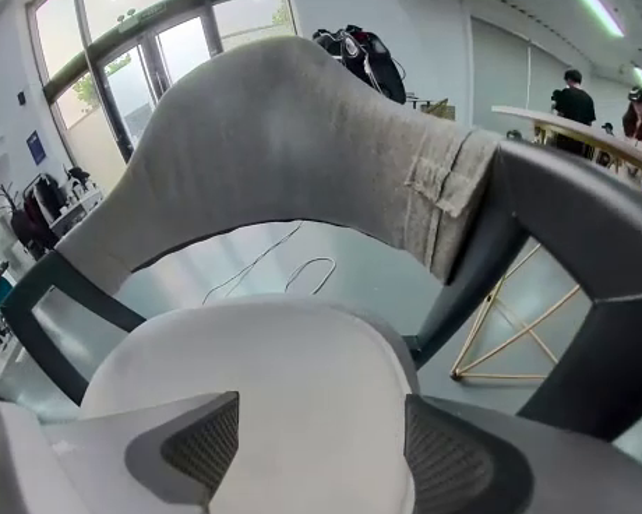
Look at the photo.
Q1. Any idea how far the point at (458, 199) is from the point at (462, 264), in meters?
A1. 0.044 metres

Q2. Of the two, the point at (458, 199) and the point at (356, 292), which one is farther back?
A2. the point at (356, 292)

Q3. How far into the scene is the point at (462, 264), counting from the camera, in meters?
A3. 0.124 metres

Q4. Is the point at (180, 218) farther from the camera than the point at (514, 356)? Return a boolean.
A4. false

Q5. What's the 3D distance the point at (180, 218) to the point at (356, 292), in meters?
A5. 0.706 metres

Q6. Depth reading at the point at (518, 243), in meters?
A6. 0.089 metres

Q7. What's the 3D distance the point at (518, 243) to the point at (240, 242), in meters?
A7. 1.491 metres

